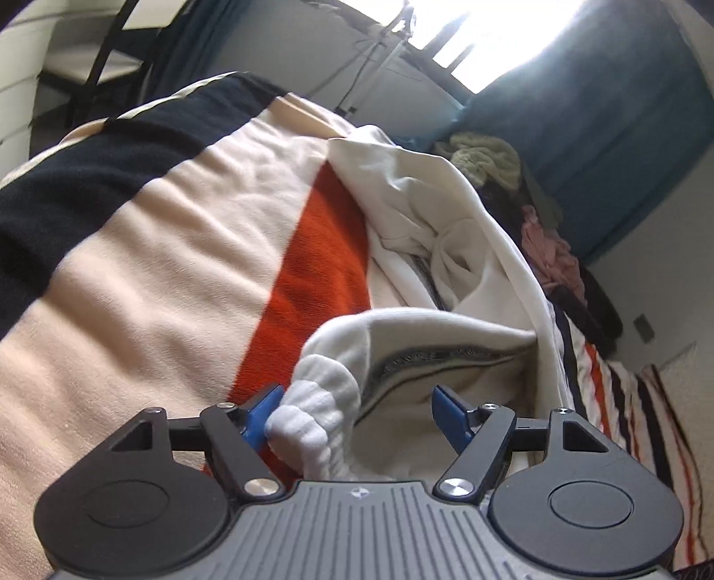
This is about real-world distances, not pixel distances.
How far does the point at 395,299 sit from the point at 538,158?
5.470ft

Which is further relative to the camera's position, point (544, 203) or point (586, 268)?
point (586, 268)

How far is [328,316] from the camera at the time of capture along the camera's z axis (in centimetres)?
24.4

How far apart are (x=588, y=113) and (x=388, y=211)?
1.744 meters

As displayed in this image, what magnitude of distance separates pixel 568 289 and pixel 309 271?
1.397m

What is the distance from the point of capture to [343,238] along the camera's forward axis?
32.8 centimetres

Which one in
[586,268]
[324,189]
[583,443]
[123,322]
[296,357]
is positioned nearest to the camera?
[583,443]

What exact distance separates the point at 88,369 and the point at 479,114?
67.32 inches

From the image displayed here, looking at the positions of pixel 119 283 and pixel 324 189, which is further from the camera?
pixel 324 189

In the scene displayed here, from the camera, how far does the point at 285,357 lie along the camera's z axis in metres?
0.197

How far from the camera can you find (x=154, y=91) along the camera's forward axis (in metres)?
1.128

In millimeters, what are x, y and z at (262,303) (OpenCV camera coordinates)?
(-65, -5, 209)

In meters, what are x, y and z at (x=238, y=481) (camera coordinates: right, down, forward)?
(-0.028, 0.038, 0.063)

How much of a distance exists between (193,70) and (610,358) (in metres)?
2.679

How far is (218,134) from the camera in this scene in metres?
0.273

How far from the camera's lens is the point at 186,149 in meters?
0.226

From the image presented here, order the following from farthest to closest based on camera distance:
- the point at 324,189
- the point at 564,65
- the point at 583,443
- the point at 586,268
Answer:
the point at 586,268
the point at 564,65
the point at 324,189
the point at 583,443

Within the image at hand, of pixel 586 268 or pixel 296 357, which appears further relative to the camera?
pixel 586 268

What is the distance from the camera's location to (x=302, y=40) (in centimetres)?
116.9

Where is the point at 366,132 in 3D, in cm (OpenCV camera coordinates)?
(0.7, -30.6, 51.1)

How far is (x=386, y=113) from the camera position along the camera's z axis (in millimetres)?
1415

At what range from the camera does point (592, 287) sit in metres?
1.746

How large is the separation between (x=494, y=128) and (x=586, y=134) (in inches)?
22.86
